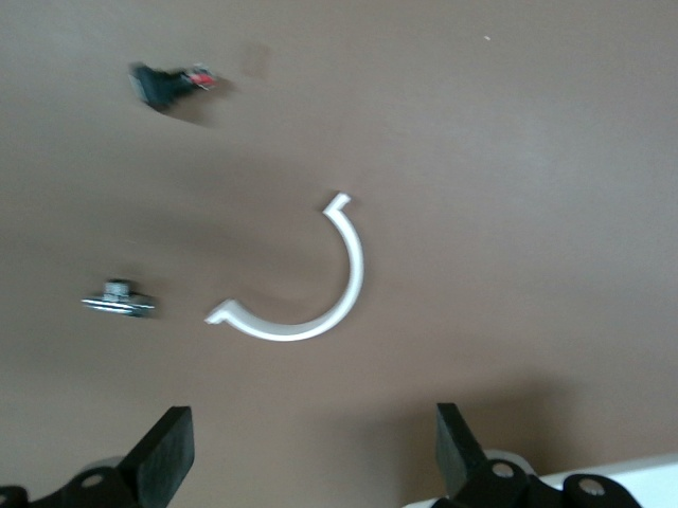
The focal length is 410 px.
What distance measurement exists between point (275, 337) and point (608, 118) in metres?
0.394

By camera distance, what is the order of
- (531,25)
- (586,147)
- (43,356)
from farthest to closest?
(43,356), (586,147), (531,25)

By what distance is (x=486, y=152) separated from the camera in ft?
1.313

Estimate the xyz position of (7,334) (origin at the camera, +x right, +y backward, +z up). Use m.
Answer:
(-0.379, -0.461, -0.087)

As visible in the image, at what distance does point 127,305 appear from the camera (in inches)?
17.29

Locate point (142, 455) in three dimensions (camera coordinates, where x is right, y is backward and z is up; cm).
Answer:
(-5.7, -11.6, -5.6)

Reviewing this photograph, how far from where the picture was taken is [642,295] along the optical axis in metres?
0.435

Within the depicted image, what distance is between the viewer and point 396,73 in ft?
1.257

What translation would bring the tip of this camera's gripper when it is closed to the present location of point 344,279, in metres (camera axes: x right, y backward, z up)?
(0.013, -0.272, 0.040)

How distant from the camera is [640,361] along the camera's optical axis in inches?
17.90

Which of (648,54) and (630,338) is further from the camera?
(630,338)

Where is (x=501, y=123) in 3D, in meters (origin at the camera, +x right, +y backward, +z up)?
(0.153, -0.393, 0.130)

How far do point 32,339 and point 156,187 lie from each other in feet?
0.774

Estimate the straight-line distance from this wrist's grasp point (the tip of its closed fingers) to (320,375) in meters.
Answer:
0.311

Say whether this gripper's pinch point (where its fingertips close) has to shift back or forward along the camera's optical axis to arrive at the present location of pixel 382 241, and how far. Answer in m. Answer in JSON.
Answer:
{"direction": "forward", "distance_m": 0.261}

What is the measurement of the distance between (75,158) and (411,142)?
0.335m

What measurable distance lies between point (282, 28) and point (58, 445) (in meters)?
0.544

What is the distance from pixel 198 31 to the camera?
1.235 ft

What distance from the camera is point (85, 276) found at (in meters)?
0.441

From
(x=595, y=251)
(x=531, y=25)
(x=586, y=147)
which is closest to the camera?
(x=531, y=25)

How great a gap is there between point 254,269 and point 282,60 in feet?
0.679

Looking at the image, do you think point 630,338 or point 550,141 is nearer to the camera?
point 550,141

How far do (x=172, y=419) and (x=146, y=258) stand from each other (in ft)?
1.111

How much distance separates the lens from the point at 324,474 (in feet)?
1.652

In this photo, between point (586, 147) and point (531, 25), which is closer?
point (531, 25)

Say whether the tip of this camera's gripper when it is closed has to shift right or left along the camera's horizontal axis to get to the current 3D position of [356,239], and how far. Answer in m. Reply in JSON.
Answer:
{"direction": "right", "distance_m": 0.025}

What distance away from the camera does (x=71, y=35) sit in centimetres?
37.9
